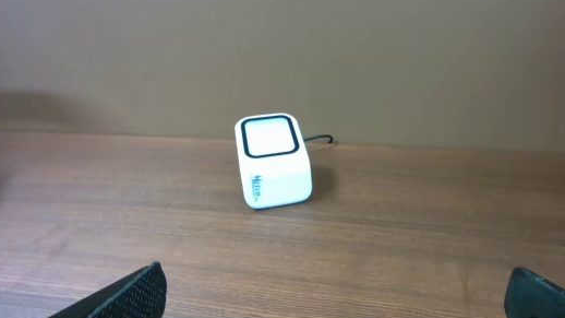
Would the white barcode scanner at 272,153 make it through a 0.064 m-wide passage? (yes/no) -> no
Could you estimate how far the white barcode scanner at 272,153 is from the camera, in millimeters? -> Estimated at 461 mm.
